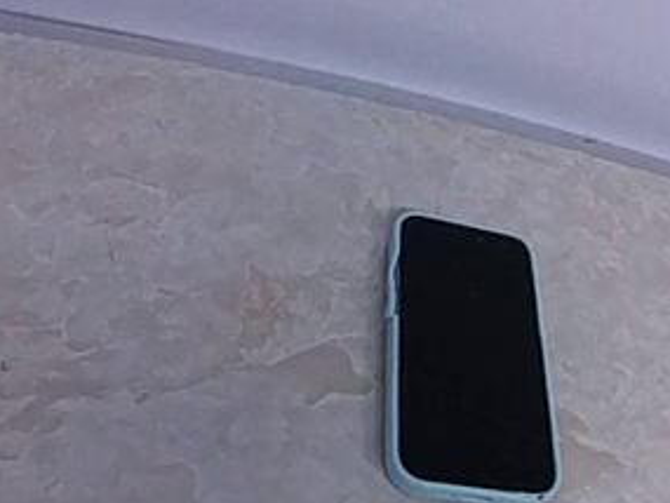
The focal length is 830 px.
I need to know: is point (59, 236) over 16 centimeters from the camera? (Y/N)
Y

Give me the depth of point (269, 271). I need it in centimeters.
Approximately 38.5 centimeters.

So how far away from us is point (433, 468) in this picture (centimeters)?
Roughly 32.1 centimeters from the viewpoint.

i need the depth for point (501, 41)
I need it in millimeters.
The camera is 483 millimeters from point (501, 41).

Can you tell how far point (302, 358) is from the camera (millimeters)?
The camera is 358 millimeters from point (302, 358).

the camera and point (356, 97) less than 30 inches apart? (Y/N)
Y

